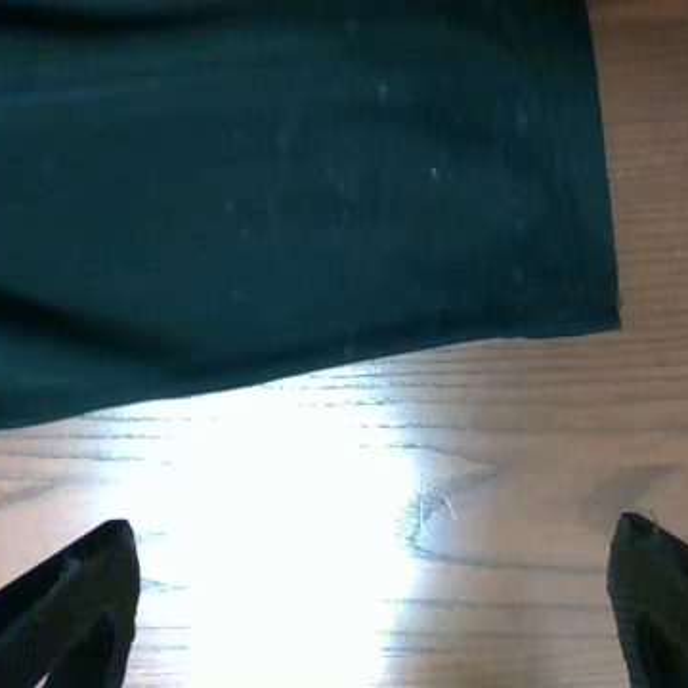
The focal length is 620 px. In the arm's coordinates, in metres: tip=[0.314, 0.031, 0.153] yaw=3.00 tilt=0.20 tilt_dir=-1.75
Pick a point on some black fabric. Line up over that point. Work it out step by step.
Black fabric: pixel (127, 201)
Going straight down, the gripper lands at: (368, 333)
Offset right in the image ≈ -0.094 m
Offset up in the image ≈ 0.053 m
Image right, in the arm's axes = (cos(yaw), sin(yaw)) = (cos(3.00), sin(3.00)) = (-0.990, 0.141)
Image up, in the arm's axes = (-sin(yaw), cos(yaw)) = (-0.141, -0.990)
Move = offset right · image right + offset up · image up = -0.094 · (-0.990, 0.141) + 0.053 · (-0.141, -0.990) = (0.086, -0.066) m
New position = tip + move = (0.314, 0.031) + (0.086, -0.066) = (0.400, -0.035) m
Distance to move = √(0.086² + (-0.066)²) = 0.108 m
Lined up already (within 0.02 m)? 0.108 ≥ 0.02, so no
